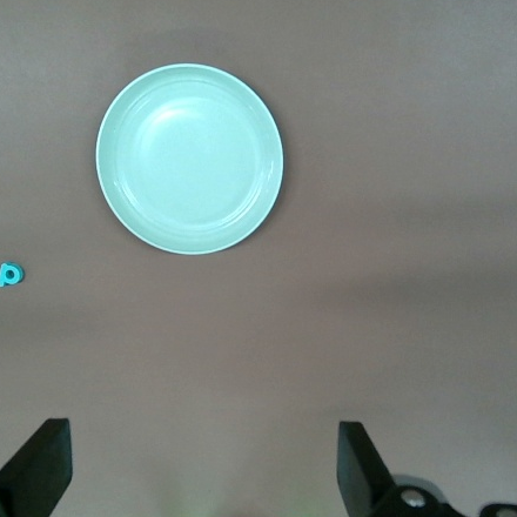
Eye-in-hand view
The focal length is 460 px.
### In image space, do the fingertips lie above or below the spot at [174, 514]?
above

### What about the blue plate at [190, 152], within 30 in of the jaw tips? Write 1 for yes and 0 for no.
1

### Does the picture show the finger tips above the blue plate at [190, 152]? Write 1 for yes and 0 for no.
0

